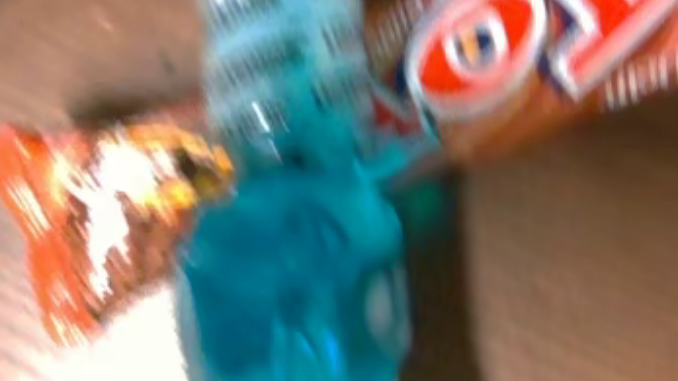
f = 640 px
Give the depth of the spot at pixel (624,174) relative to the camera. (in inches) 6.1 in
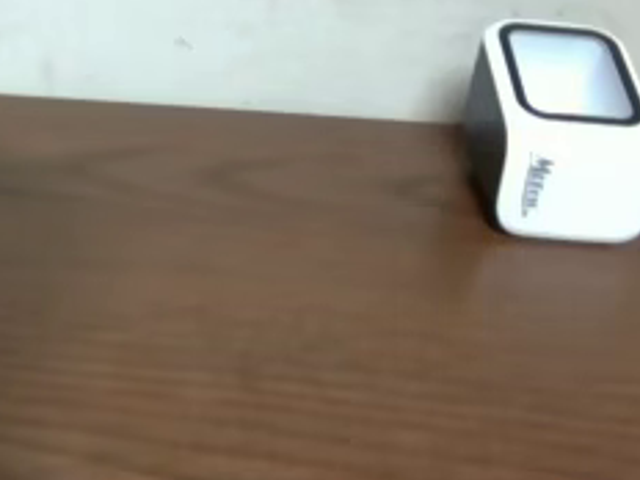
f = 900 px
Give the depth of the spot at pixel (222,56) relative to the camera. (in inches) 23.1 in
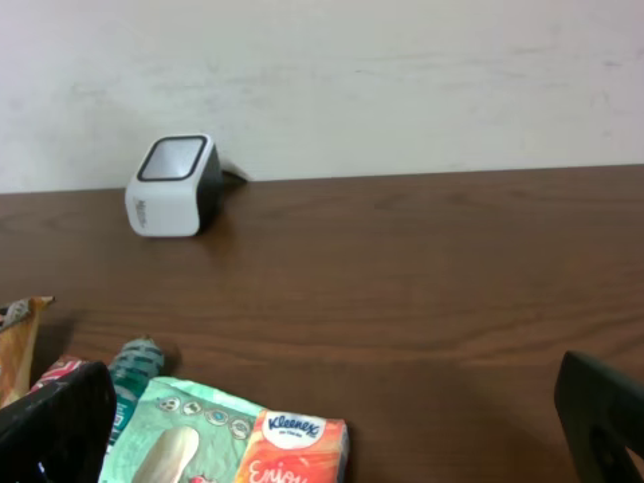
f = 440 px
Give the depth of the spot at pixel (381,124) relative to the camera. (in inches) 22.2 in
